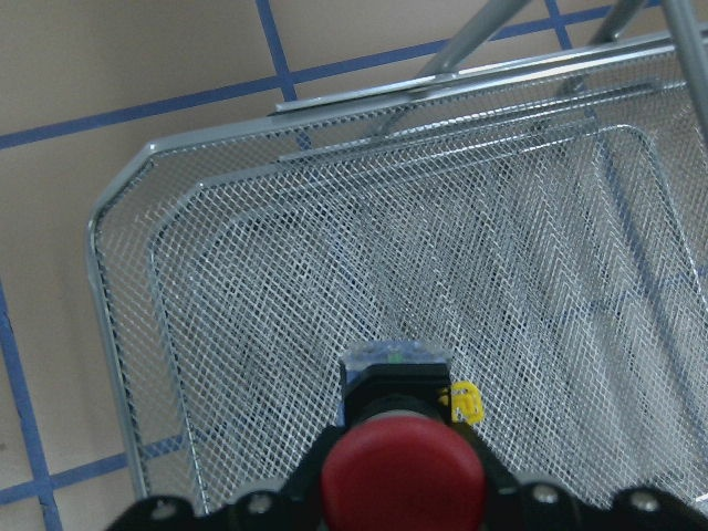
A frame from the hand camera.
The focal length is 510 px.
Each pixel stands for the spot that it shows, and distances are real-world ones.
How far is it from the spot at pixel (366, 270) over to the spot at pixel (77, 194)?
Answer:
213 mm
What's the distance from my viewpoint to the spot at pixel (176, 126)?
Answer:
379 mm
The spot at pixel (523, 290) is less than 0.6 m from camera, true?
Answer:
yes
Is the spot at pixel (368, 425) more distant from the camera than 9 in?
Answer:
no
